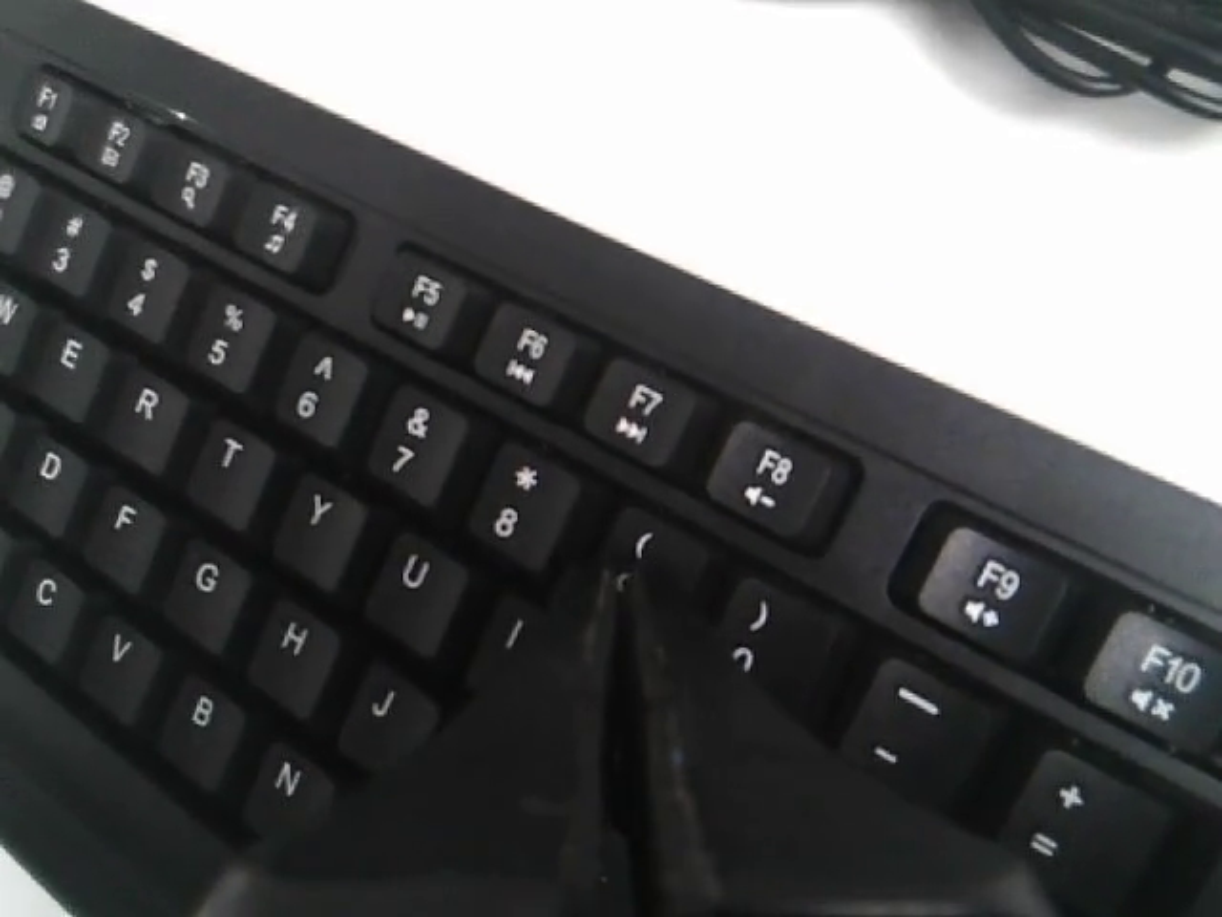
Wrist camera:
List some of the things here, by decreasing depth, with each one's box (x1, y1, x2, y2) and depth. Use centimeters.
black keyboard: [0, 0, 1222, 917]; 14.5 cm
black coiled cable: [972, 0, 1222, 120]; 11.9 cm

